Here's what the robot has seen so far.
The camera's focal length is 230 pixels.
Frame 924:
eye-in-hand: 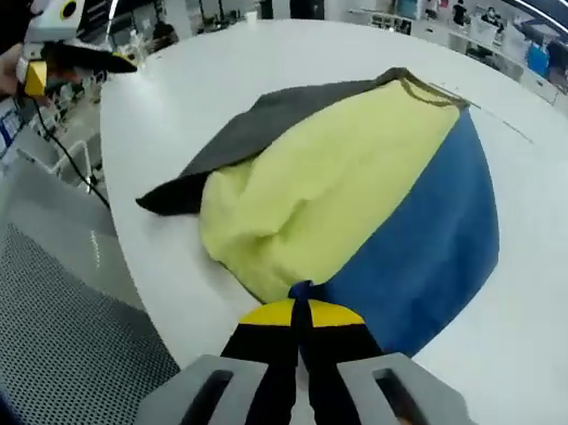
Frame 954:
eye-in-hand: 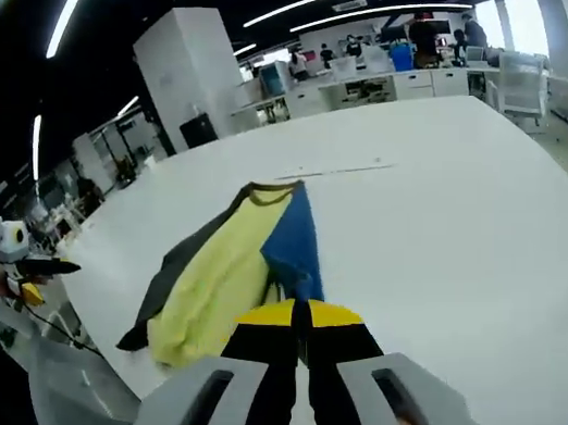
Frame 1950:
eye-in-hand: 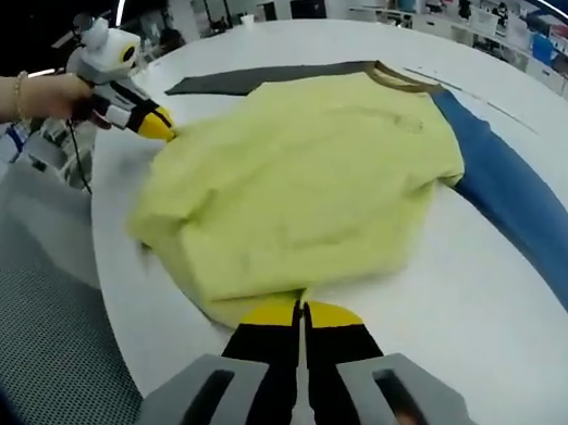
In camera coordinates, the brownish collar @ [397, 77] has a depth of 29.1 cm.
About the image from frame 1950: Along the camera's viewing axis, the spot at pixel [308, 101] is 26.8 cm out.
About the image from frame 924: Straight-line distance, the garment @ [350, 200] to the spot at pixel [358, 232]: 3.2 cm.
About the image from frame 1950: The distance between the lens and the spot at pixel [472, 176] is 15.9 cm.
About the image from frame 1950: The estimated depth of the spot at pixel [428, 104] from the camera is 23.9 cm.
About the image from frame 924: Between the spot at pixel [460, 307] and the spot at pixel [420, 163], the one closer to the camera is the spot at pixel [460, 307].
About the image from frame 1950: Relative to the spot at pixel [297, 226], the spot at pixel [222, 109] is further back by 16.4 cm.
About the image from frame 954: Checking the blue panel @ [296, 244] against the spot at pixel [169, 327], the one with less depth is the spot at pixel [169, 327].
